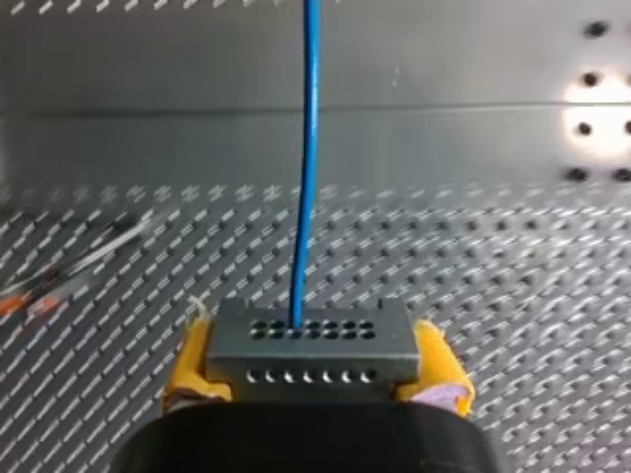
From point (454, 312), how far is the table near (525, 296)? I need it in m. 0.051 m.
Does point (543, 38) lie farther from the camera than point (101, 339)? No.
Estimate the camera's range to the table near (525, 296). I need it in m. 0.428 m.
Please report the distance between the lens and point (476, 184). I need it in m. 0.411 m.
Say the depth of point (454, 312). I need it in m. 0.434 m.
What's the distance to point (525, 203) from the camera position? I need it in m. 0.412 m.
